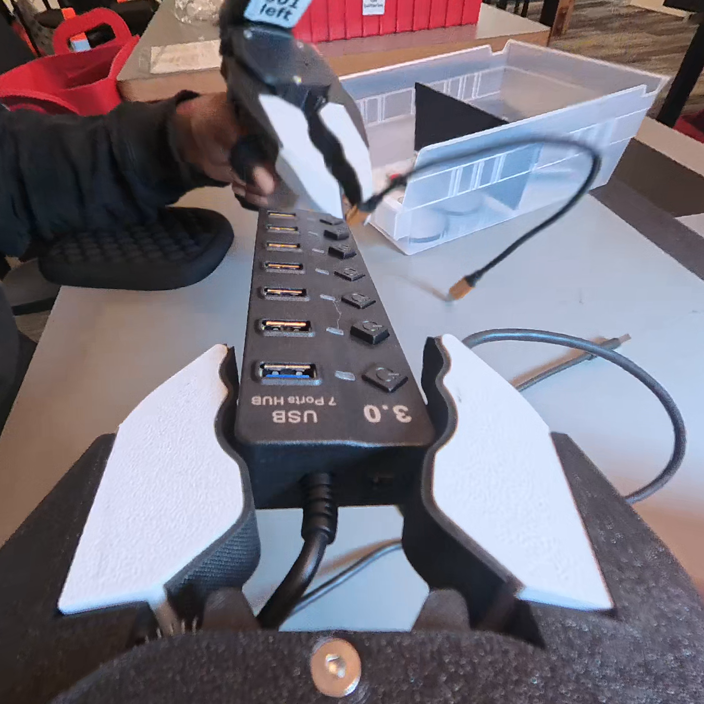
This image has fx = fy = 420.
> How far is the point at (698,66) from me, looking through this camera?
2.014 m
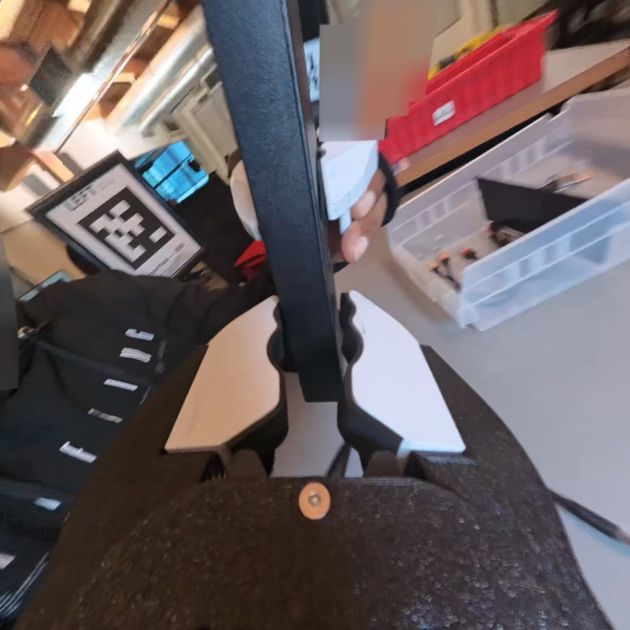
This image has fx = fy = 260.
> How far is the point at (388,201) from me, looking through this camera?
0.161 m
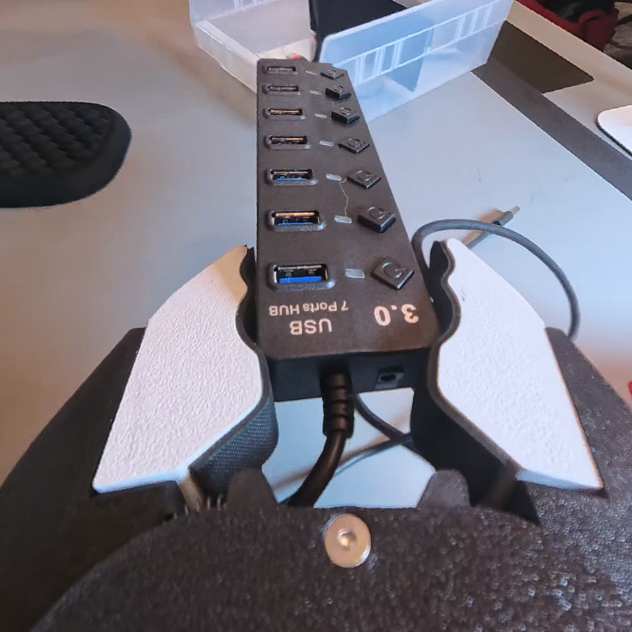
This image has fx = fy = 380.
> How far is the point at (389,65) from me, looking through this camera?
0.325 m
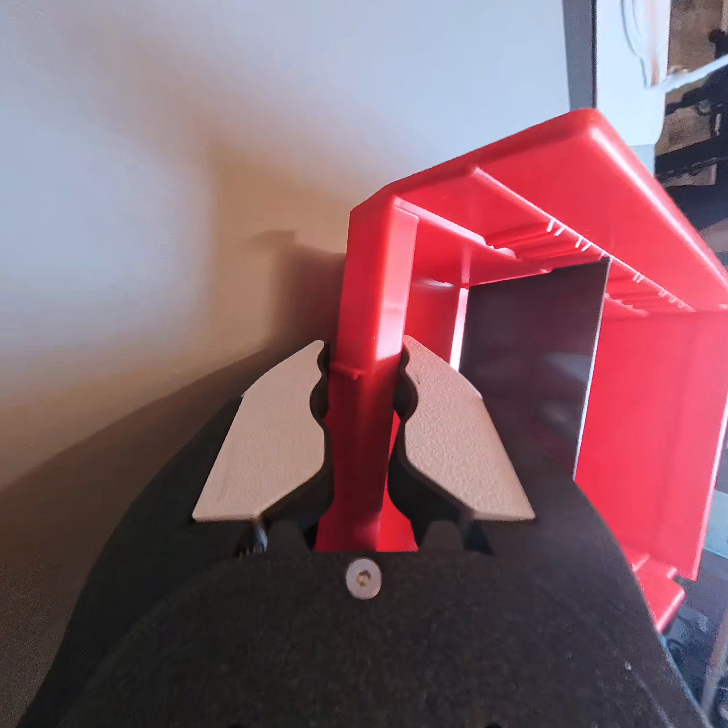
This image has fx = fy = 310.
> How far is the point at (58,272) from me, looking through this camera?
0.097 m
